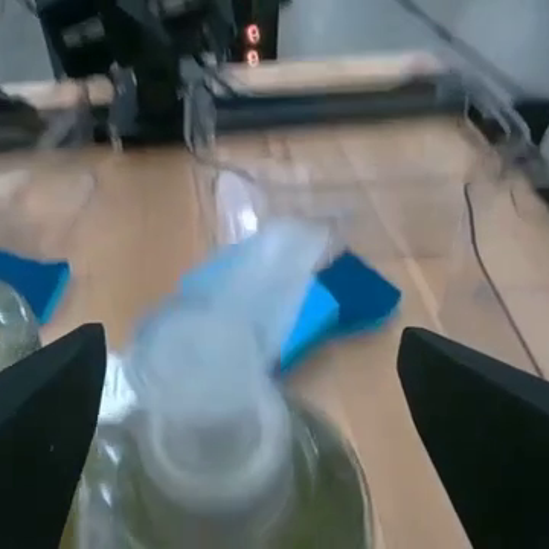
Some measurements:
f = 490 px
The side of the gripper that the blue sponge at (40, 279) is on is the left.
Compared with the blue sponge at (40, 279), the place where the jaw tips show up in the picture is lower.
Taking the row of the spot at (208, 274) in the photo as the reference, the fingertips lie below it.
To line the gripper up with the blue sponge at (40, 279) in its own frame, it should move 0.151 m left and 0.099 m down.
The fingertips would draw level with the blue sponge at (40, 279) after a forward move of 0.294 m.
